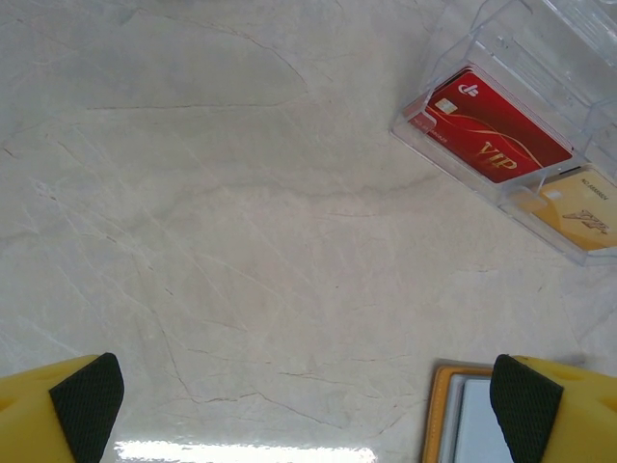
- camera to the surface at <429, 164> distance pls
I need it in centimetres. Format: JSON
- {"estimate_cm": 25.3}
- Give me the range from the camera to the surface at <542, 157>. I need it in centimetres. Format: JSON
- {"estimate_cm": 22.8}
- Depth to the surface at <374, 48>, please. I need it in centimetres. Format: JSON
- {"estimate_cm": 24.0}
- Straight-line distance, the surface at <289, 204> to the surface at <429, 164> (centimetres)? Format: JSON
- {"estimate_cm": 10.2}
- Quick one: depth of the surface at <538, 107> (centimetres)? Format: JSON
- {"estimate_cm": 21.8}
